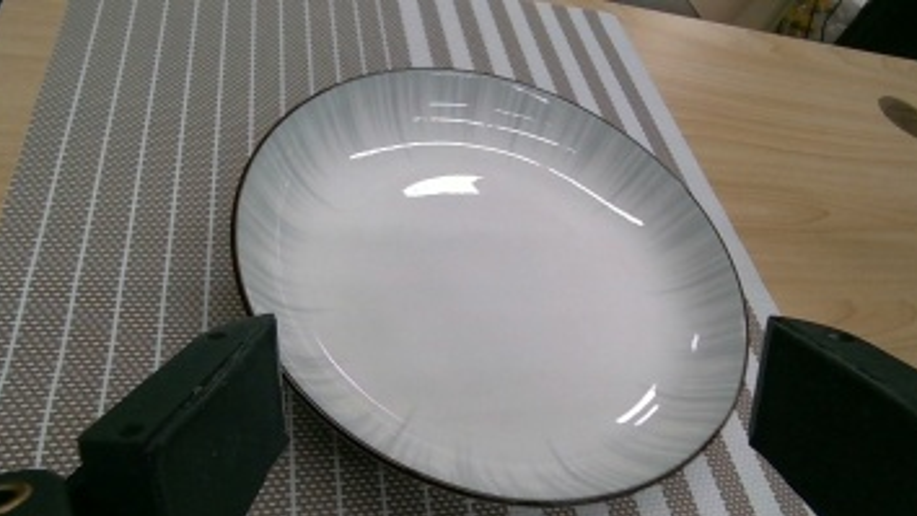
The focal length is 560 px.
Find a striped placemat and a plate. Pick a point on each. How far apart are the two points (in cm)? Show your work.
Striped placemat: at (177, 73), depth ≈ 23.4 cm
Plate: at (483, 255), depth ≈ 22.5 cm
Gap in the image plane ≈ 14.9 cm
Depth gap = 23.4 − 22.5 = 0.9 cm
Straight-line distance = √(gap in the image plane² + depth gap²) = √(14.9² + 0.9²) = 14.9 cm
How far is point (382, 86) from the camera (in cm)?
22.0
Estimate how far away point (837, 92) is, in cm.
40.4
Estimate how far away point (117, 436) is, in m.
0.060
